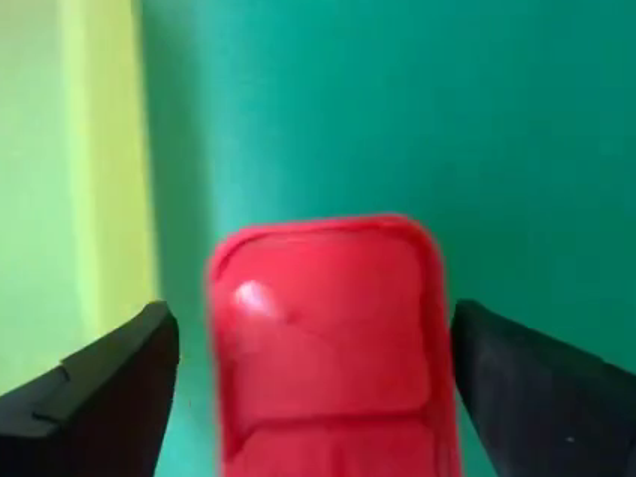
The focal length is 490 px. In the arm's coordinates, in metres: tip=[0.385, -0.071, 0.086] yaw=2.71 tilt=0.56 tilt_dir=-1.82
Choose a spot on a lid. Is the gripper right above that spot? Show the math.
Lid: pixel (327, 342)
Going straight down, the gripper lands at: (312, 329)
Offset right in the image ≈ 0.003 m
Offset up in the image ≈ -0.003 m
Image right, in the arm's axes = (cos(yaw), sin(yaw)) = (cos(2.71), sin(2.71)) = (-0.908, 0.418)
Image up, in the arm's axes = (-sin(yaw), cos(yaw)) = (-0.418, -0.908)
Move = offset right × image right + offset up × image up = 0.003 × (-0.908, 0.418) + (-0.003) × (-0.418, -0.908) = (-0.001, 0.004) m
Goal = tip + move = (0.385, -0.071) + (-0.001, 0.004) = (0.384, -0.067) m
Length of the move = √((-0.001)² + 0.004²) = 0.004 m
Lined up (within 0.02 m)? 0.004 < 0.02, so yes
